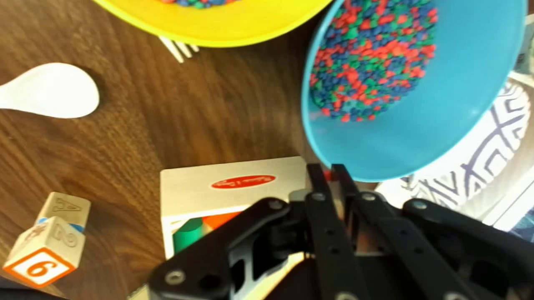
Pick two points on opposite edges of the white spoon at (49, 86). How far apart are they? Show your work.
True size ≈ 3.5 cm
Edge pixels: (49, 63), (49, 116)
Size in the image = 116 - 63 = 53 px
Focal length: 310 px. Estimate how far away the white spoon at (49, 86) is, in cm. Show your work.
Depth = focal length · true size / size in the image = 310 · 3.5 / 53 = 20.5 cm
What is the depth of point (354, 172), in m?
0.251
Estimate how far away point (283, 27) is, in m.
0.170
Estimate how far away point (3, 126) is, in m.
0.211
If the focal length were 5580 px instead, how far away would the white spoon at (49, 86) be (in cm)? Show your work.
Depth = focal length · true size / size in the image = 5580 · 3.5 / 53 = 368.5 cm
